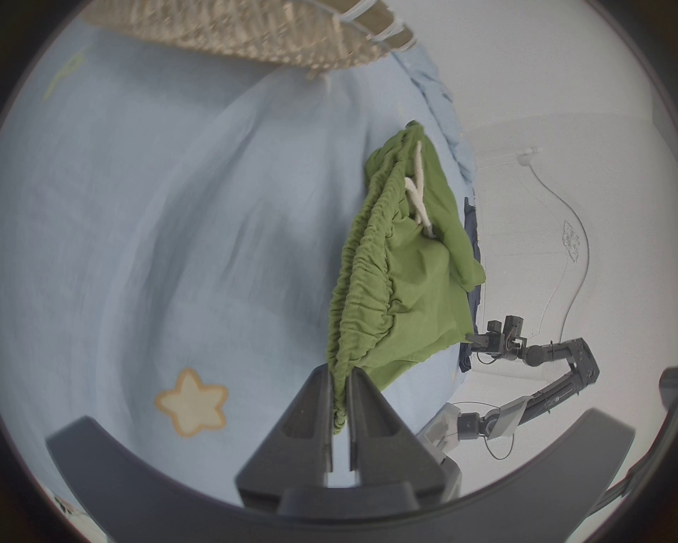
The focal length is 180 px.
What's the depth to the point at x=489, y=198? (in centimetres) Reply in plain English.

It's roughly 90 centimetres from the lens.

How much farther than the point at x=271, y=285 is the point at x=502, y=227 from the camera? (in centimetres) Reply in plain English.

I'd say 72 centimetres.

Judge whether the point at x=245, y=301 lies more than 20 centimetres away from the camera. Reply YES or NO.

NO.

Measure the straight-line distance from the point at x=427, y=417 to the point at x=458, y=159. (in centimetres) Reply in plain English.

Approximately 91 centimetres.

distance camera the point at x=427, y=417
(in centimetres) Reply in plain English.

The depth is 30 centimetres.

